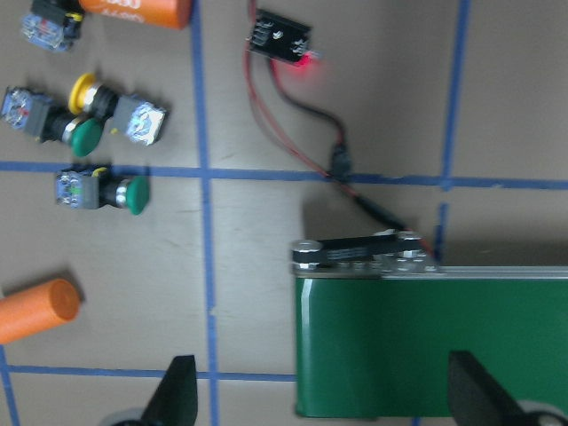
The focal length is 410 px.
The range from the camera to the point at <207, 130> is 398 millimetres.
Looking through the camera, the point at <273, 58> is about 369 millimetres away.
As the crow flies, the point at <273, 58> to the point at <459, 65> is 171 millimetres.
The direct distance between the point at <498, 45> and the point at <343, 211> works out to 208 millimetres.
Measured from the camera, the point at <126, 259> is 436 millimetres away.
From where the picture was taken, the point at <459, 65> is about 380 millimetres away.
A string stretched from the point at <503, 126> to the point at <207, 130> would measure 286 millimetres.
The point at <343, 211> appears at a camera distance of 419 millimetres.
